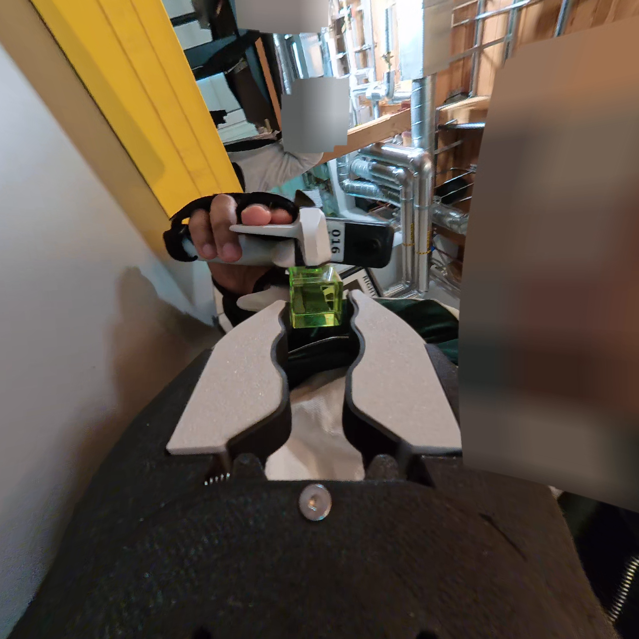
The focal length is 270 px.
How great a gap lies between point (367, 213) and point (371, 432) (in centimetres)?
471.0

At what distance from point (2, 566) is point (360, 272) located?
3.506 feet

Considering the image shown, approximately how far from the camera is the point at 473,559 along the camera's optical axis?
0.043 m

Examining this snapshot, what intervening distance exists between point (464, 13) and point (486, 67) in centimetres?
47.2

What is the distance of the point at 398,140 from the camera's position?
3309 millimetres

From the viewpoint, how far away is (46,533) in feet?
0.242

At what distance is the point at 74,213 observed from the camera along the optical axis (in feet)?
0.500

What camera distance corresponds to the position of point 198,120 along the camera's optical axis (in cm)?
29.9

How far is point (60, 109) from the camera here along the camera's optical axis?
19.5 centimetres

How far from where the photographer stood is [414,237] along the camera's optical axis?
2.965 meters

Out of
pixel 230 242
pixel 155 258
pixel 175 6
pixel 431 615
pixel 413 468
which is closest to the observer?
pixel 431 615

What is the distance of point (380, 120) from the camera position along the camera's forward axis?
2.779 meters

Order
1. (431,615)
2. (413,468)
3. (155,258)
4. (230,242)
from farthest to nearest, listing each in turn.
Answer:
(155,258) > (230,242) > (413,468) > (431,615)

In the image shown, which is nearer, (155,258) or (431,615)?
(431,615)

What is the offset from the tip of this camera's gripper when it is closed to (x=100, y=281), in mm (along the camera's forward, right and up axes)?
(5, -120, 11)

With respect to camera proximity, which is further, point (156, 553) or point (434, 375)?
point (434, 375)

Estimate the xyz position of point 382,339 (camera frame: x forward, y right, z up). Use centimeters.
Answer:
(9.7, 2.3, -0.7)

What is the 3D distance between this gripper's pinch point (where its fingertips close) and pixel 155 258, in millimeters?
184

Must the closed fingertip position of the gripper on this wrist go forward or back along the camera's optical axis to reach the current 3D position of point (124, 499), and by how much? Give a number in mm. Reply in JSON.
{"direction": "back", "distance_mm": 90}

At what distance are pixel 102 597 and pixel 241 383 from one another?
46 millimetres

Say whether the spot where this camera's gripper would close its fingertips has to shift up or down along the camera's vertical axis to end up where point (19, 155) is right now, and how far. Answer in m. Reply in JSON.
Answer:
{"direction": "up", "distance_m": 0.071}

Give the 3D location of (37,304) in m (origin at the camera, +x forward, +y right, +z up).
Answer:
(0.104, -0.109, 0.006)

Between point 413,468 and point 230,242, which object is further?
point 230,242

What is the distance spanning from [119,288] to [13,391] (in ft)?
0.313

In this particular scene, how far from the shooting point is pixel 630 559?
0.173 meters

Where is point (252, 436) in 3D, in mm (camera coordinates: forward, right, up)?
(67, -17, -29)

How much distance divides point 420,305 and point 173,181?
355mm
